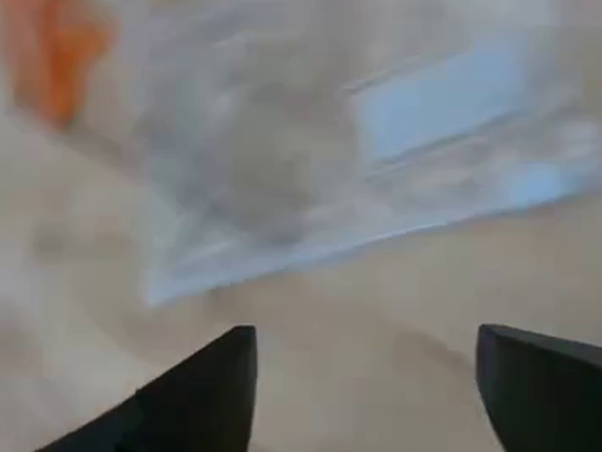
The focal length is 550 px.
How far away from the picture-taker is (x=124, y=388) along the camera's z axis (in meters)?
0.235

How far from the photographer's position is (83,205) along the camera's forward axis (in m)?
0.252

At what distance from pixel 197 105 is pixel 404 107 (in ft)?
0.283

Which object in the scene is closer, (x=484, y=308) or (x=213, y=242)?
(x=484, y=308)

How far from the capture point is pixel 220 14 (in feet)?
0.674

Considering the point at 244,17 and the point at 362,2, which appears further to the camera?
the point at 244,17

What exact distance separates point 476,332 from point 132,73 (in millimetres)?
173

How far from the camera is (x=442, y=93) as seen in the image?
6.12 inches

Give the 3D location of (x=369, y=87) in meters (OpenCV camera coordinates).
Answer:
(0.021, -0.042, 0.169)

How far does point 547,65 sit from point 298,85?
7.8cm

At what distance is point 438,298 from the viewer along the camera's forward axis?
0.155 metres

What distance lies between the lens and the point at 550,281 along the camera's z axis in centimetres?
13.7

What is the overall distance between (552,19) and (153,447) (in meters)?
0.136

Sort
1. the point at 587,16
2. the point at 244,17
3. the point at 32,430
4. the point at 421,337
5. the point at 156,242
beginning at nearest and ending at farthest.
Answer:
the point at 587,16
the point at 421,337
the point at 244,17
the point at 156,242
the point at 32,430

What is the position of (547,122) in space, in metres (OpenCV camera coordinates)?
(0.063, -0.026, 0.139)

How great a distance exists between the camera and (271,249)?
190mm

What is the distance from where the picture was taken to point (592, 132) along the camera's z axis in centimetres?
13.3

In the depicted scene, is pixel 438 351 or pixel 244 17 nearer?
pixel 438 351

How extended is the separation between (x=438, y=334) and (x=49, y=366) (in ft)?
0.662

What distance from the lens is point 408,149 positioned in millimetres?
161

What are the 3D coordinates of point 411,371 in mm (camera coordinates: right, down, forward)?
(33, 43, 159)

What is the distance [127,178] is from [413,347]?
0.142 metres

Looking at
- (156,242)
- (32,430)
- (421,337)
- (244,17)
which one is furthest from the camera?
(32,430)
